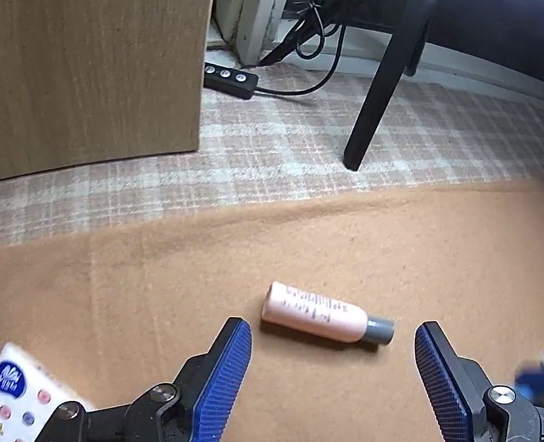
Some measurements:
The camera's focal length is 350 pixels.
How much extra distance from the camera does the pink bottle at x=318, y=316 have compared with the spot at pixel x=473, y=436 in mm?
125 millimetres more distance.
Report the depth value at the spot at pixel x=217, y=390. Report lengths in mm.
Roughly 83 millimetres from the viewpoint.
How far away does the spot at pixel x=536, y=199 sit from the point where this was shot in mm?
Approximately 300 millimetres.
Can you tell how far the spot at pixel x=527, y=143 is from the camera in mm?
Roughly 363 millimetres from the viewpoint.
